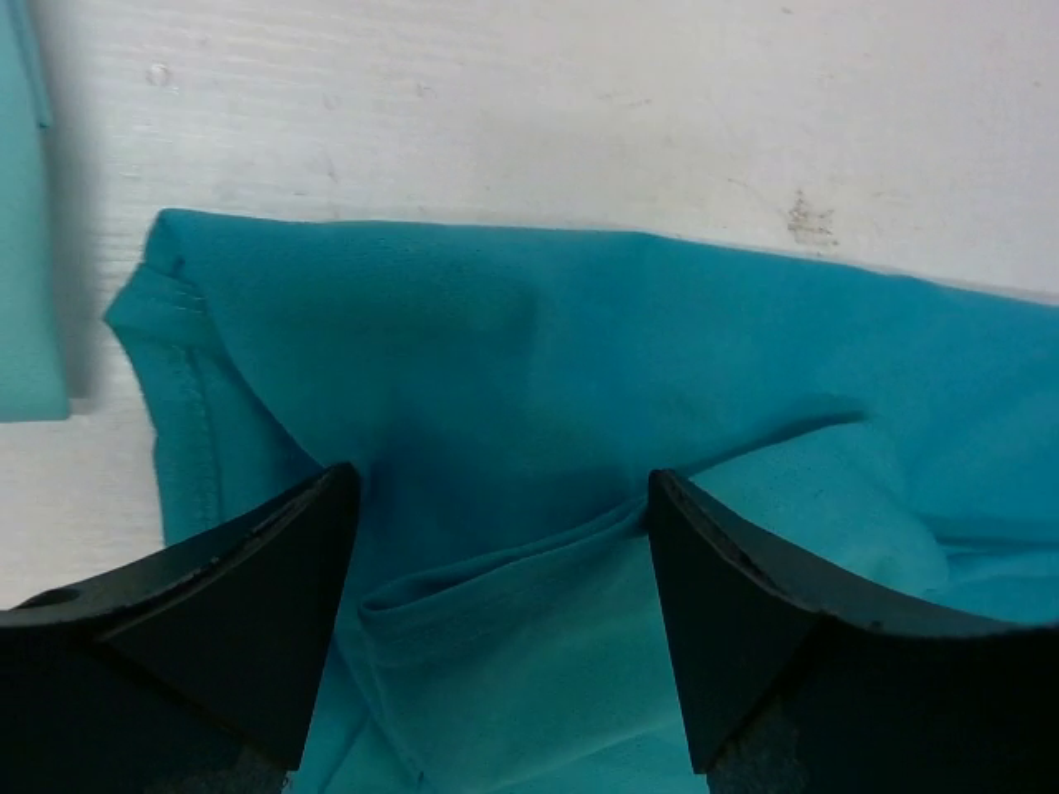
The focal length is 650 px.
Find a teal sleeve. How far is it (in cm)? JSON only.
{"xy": [30, 363], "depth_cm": 12.1}
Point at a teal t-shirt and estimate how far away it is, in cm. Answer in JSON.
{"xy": [505, 376], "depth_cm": 15.5}
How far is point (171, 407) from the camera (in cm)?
14.1
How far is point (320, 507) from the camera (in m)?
0.122
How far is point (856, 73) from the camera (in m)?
0.186
